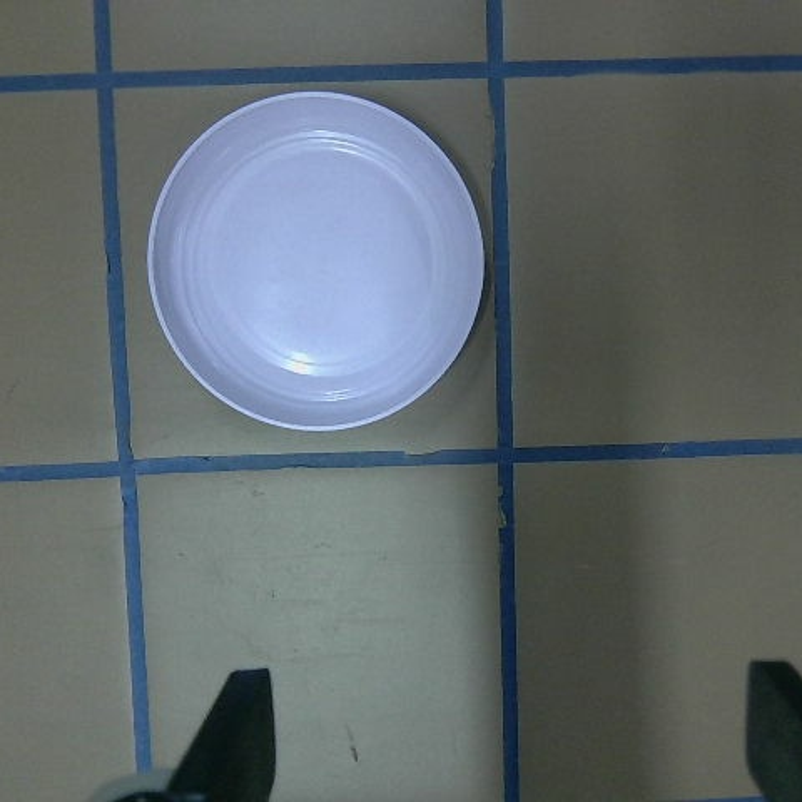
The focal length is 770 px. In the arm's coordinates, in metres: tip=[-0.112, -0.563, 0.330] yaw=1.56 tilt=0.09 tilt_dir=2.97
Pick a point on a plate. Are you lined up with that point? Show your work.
Plate: at (316, 234)
Where the gripper would land: (462, 478)
Error right in the picture ≈ -0.088 m
Error up in the picture ≈ 0.156 m
Picture right, in the arm's axes = (cos(yaw), sin(yaw)) = (cos(1.56), sin(1.56)) = (0.011, 1.000)
Picture up, in the arm's axes = (-sin(yaw), cos(yaw)) = (-1.000, 0.011)
Move = error right × picture right + error up × picture up = -0.088 × (0.011, 1.000) + 0.156 × (-1.000, 0.011) = (-0.157, -0.086) m
New position = tip + move = (-0.112, -0.563) + (-0.157, -0.086) = (-0.269, -0.649) m
Length of the move = √((-0.157)² + (-0.086)²) = 0.179 m
Lined up (within 0.02 m)? 0.179 ≥ 0.02, so no
